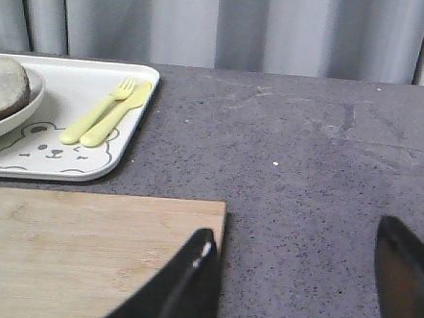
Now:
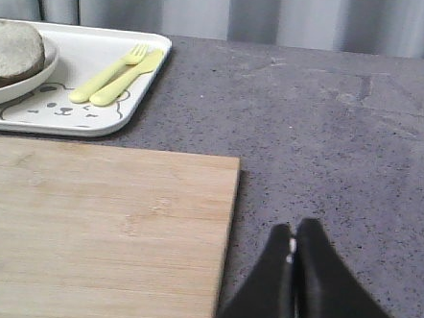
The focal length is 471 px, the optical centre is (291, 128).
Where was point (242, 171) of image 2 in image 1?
[228, 214]
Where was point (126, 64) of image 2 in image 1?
[115, 100]
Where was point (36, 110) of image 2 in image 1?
[28, 154]
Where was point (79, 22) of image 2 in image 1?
[68, 53]
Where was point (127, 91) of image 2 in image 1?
[116, 129]
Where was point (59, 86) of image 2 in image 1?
[50, 126]
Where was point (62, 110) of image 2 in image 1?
[53, 153]
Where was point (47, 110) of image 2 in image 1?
[38, 153]
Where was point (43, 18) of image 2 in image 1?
[32, 50]
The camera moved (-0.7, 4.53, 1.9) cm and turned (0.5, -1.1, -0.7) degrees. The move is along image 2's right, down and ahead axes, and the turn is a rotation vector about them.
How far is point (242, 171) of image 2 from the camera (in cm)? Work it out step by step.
In image 1: (228, 214)
Lens distortion: small
Without the rotation = (228, 214) rotated by (-0.5, 1.1, 0.7) degrees = (236, 217)
Parallax in y = 217 − 171 = 46 px
Pixels from centre = 217 − 128 = 89 px
Depth = (focal length × move down − pixels from centre × move ahead) ÷ parallax = (471 × 4.53 − 89 × 1.9) ÷ 46 = (2133.63 − 169.1) ÷ 46 = 1964.53 ÷ 46 = 42.7 cm
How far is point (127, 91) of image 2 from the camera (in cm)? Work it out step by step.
In image 1: (116, 129)
Lens distortion: small
Without the rotation = (116, 129) rotated by (-0.5, 1.1, 0.7) degrees = (126, 131)
Parallax in y = 131 − 91 = 40 px
Pixels from centre = 131 − 128 = 3 px
Depth = (focal length × move down − pixels from centre × move ahead) ÷ parallax = (471 × 4.53 − 3 × 1.9) ÷ 40 = (2133.63 − 5.7) ÷ 40 = 2127.93 ÷ 40 = 53.2 cm
